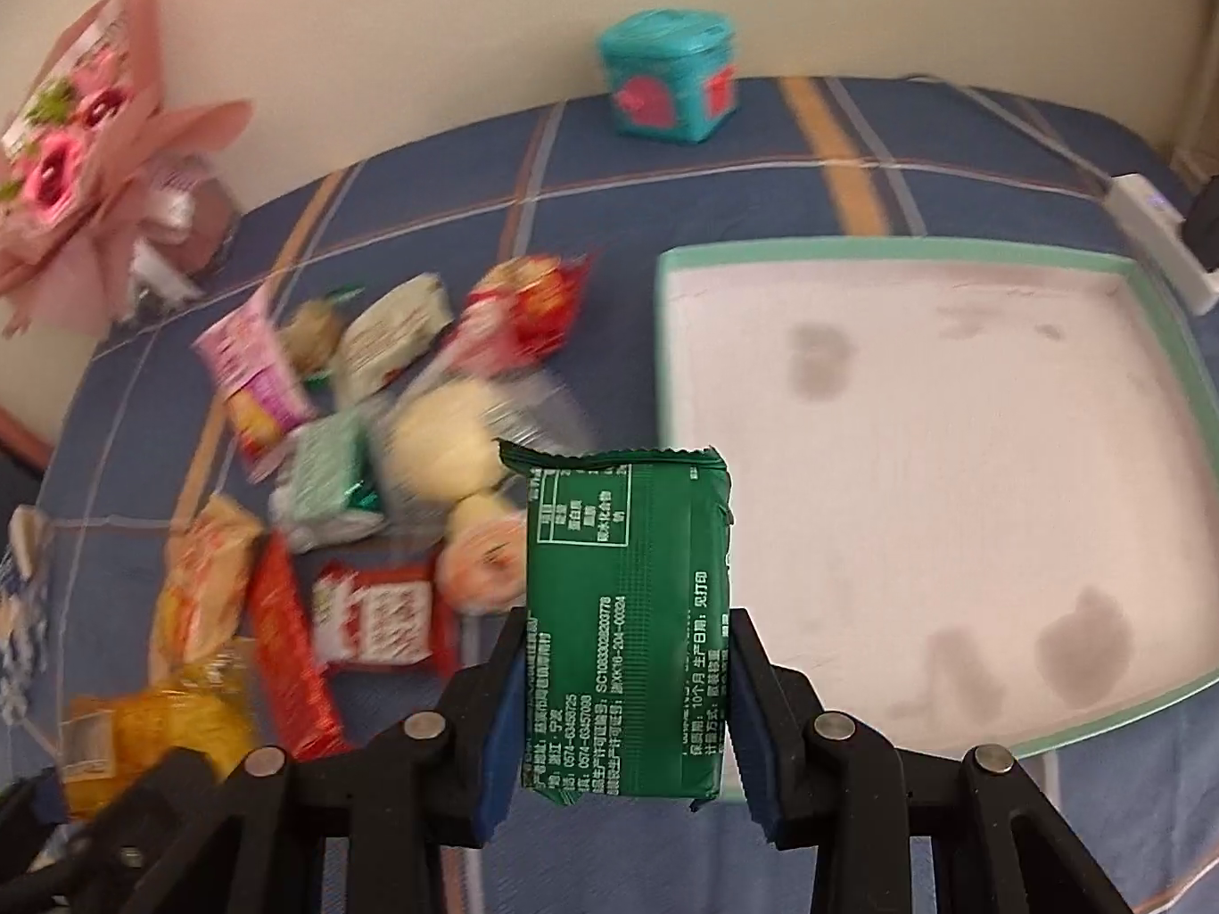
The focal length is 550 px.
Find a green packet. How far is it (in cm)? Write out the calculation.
Pixel: (629, 532)
Endpoints: (527, 622), (728, 618)
Size in pixels = √((728 - 527)² + (622 - 618)²) = 201 px
Physical size ≈ 3.7 cm
Distance from the camera = focal length · physical size / size in pixels = 550 · 3.7 / 201 = 10.1 cm
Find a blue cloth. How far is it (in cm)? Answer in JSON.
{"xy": [599, 902], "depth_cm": 15.9}
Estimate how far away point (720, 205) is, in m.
0.288
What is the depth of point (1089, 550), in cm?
17.3
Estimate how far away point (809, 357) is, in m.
0.236
